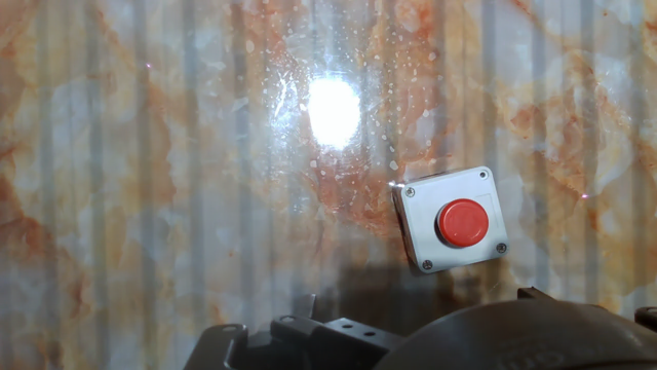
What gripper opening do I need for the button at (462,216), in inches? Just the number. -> 1.4
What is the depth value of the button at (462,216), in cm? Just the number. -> 33.6
